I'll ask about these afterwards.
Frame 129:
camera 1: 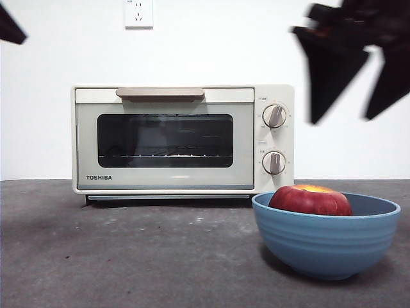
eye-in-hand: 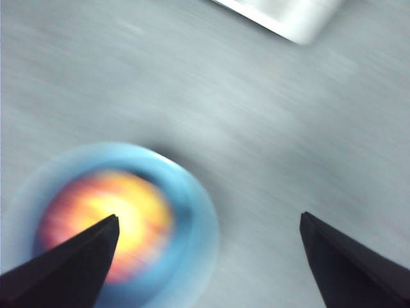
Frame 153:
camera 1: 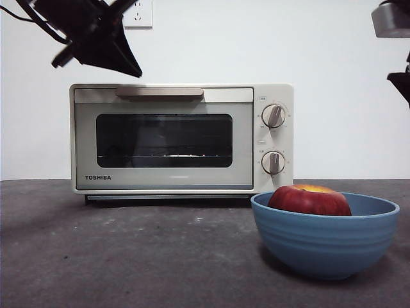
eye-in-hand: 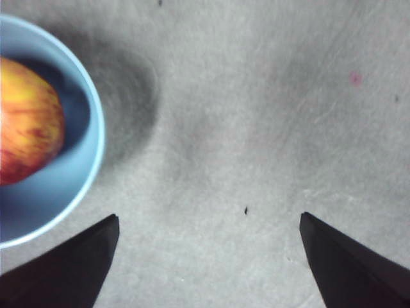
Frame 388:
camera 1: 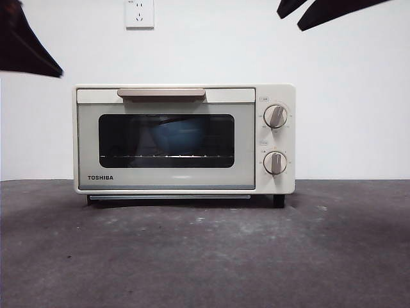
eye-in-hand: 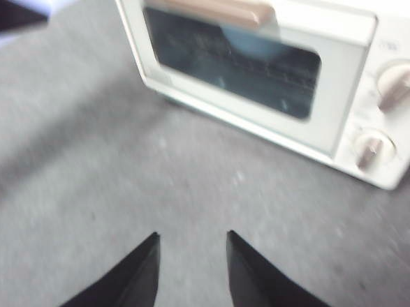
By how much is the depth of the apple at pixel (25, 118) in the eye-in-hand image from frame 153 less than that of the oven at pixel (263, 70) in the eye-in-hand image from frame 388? 18.8 cm
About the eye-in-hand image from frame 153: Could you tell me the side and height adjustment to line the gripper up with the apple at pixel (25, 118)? Left by 9.1 cm, up by 3.7 cm
